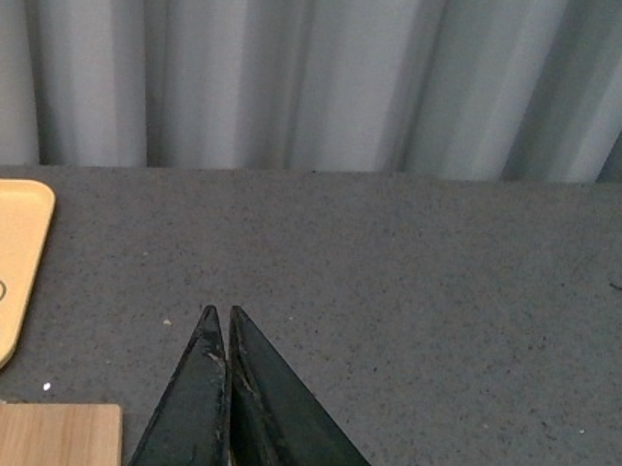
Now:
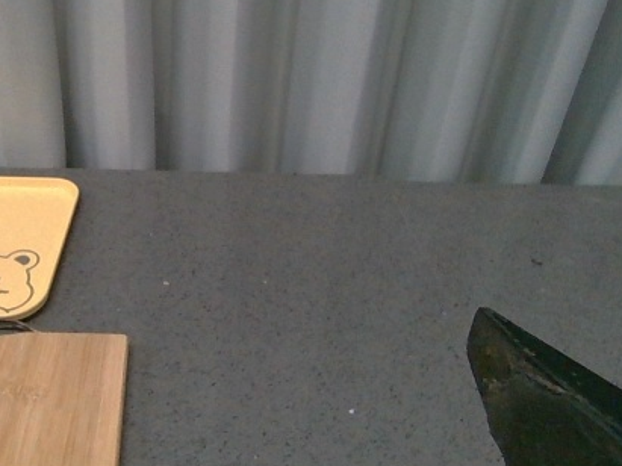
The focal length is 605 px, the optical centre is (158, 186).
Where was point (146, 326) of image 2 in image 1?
[143, 385]
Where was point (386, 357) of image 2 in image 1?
[456, 427]
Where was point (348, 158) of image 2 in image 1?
[376, 153]
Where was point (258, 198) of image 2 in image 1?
[271, 204]
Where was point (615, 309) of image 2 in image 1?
out of view
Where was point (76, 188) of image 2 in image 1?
[51, 193]
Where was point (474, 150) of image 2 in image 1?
[521, 143]
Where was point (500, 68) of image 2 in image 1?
[560, 46]
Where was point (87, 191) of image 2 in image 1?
[64, 195]
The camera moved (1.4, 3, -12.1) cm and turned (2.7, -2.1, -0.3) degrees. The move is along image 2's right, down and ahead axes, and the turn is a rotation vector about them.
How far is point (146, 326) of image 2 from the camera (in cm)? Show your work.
Same point in image 1: (143, 385)
Lens distortion: small
Without the rotation = (143, 385) rotated by (-2.7, 2.1, 0.3) degrees = (164, 417)
Disparity in y = 417 - 326 = 91 px
Pixels from centre = 417 - 186 = 231 px
Depth = (focal length * move down - pixels from centre * move ahead) / disparity = (605 * 3 - 231 * (-12.1)) / 91 = (1815 - (-2795.1)) / 91 = 4610.1 / 91 = 50.7 cm
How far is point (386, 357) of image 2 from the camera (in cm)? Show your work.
Same point in image 1: (456, 427)
Lens distortion: small
Without the rotation = (456, 427) rotated by (-2.7, 2.1, 0.3) degrees = (489, 467)
Disparity in y = 467 - 357 = 110 px
Pixels from centre = 467 - 186 = 281 px
Depth = (focal length * move down - pixels from centre * move ahead) / disparity = (605 * 3 - 281 * (-12.1)) / 110 = (1815 - (-3400.1)) / 110 = 5215.1 / 110 = 47.4 cm
